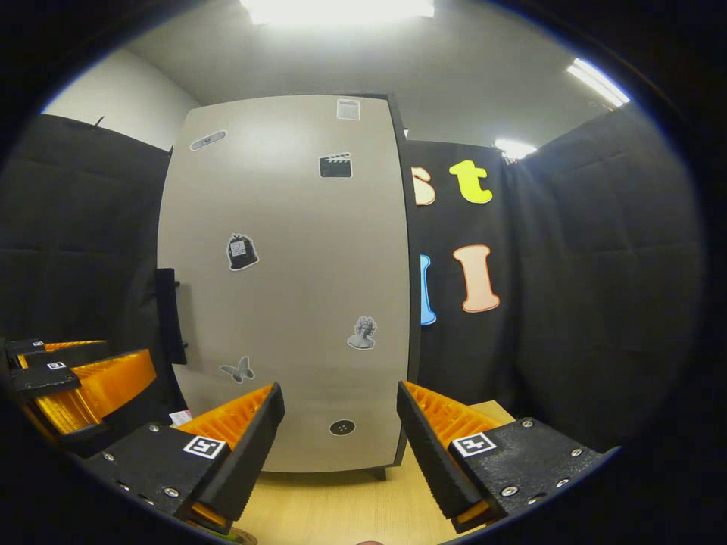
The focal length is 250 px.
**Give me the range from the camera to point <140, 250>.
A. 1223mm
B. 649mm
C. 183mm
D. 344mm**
B

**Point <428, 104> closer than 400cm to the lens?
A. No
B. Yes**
B

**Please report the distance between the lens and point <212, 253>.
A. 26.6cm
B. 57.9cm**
A

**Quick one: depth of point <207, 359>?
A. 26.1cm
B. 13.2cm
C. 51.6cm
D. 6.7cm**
A

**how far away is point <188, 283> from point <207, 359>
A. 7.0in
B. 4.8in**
B

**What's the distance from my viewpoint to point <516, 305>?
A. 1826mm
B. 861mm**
B

